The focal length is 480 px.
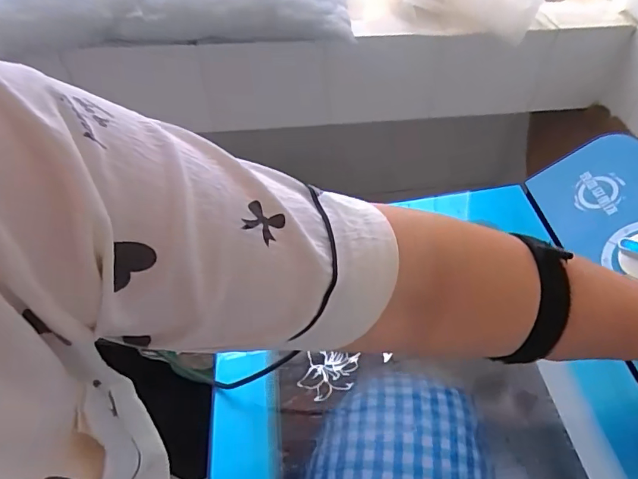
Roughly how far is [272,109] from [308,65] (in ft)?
0.344

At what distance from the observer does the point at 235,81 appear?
0.760 metres

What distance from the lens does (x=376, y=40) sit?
73.4cm

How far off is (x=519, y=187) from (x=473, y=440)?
0.298 meters

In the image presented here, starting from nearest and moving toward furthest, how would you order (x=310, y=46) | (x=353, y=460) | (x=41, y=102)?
1. (x=41, y=102)
2. (x=353, y=460)
3. (x=310, y=46)

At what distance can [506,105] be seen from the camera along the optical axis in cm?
86.8

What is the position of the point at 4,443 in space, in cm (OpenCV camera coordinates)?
(-10.5, 6.8, 17.0)

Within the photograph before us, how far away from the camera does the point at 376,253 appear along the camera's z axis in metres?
0.239

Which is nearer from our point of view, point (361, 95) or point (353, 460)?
point (353, 460)

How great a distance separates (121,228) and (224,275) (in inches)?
1.79

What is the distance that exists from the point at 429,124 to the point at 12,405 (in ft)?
2.814

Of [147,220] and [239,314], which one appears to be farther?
[239,314]

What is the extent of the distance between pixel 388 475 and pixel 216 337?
33.9 centimetres

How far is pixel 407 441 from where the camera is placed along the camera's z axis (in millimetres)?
503

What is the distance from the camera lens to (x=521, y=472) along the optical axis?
53.4 cm

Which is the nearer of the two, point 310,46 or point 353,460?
point 353,460

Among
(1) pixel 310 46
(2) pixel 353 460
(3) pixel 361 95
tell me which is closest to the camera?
(2) pixel 353 460

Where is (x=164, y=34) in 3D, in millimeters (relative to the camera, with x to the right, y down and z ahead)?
(-222, -296, 689)

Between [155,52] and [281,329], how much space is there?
63.0cm

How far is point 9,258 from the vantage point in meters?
0.160

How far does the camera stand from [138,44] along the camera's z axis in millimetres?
706

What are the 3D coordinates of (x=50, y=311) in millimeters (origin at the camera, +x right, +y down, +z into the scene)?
(-96, 26, 179)

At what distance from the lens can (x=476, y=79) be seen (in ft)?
2.644
